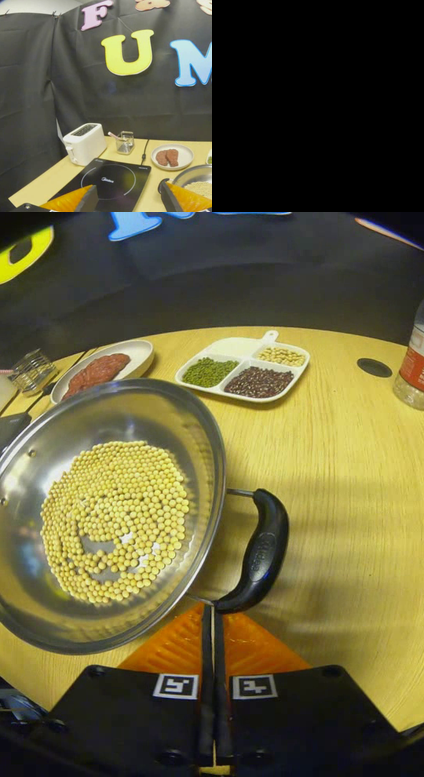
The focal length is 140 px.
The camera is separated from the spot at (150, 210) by 259 millimeters.
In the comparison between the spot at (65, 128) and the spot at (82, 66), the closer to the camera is the spot at (82, 66).
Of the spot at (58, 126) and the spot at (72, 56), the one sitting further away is the spot at (58, 126).
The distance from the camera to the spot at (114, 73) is 811 millimeters.
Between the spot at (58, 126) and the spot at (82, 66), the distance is 605 millimeters.
